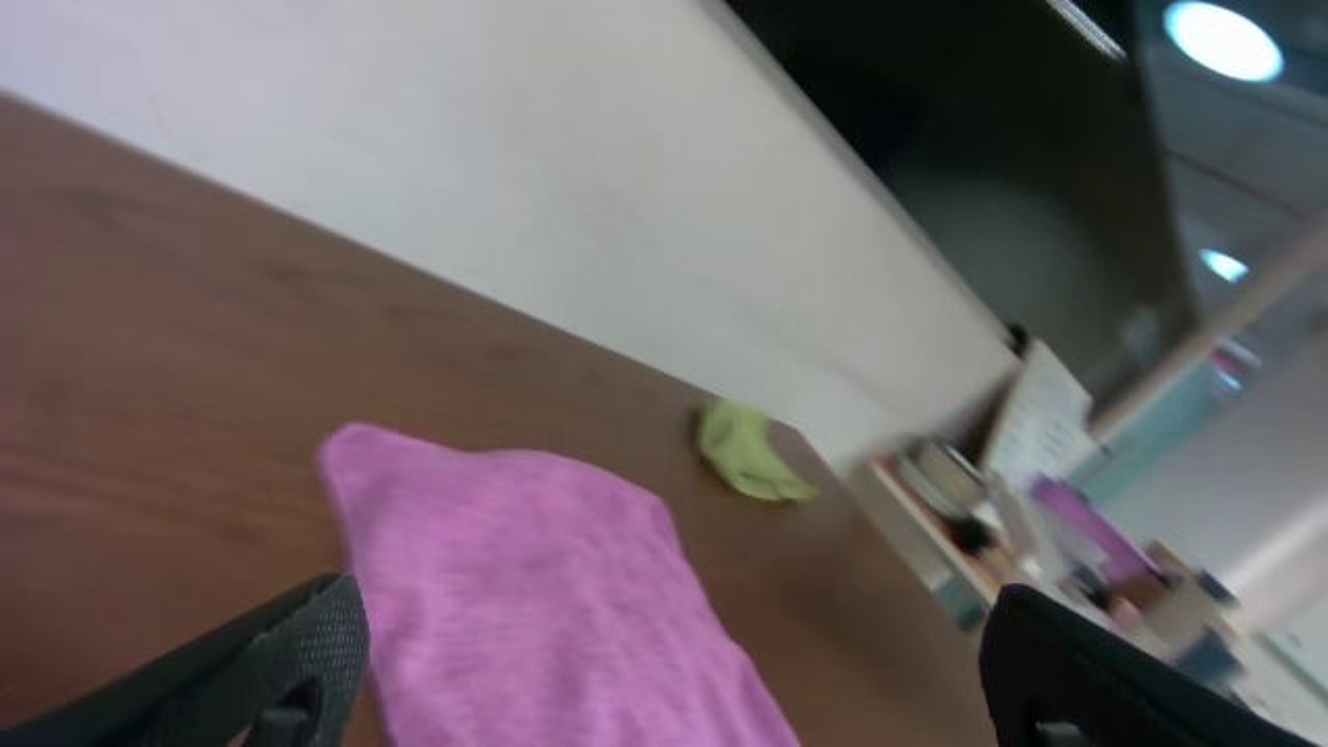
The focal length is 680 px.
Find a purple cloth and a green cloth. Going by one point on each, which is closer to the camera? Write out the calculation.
Purple cloth: at (550, 642), depth ≈ 37.8 cm
Green cloth: at (735, 447), depth ≈ 79.1 cm
Compare the depths: 37.8 < 79.1
Closer to the camera: purple cloth
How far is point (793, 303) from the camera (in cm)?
100.5
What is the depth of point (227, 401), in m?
0.357
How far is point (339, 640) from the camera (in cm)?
8.9
